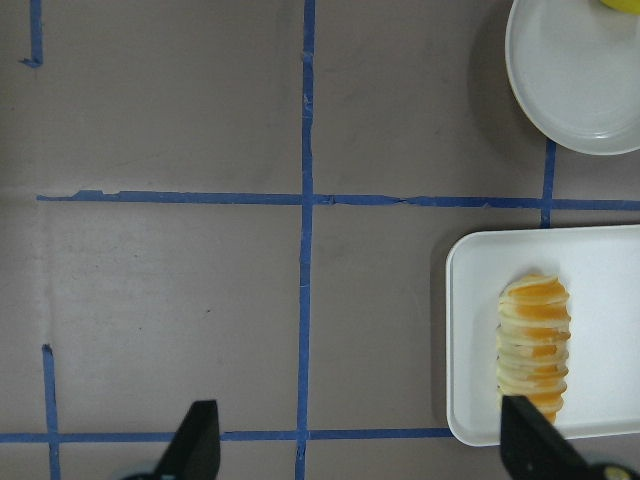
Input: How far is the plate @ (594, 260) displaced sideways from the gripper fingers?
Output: Right: 10.3 in
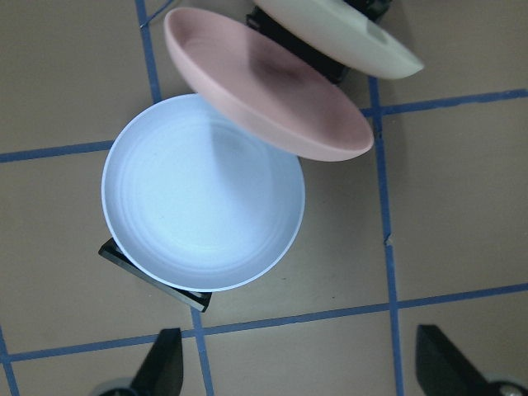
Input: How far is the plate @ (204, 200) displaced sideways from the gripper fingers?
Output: Left: 3.3 in
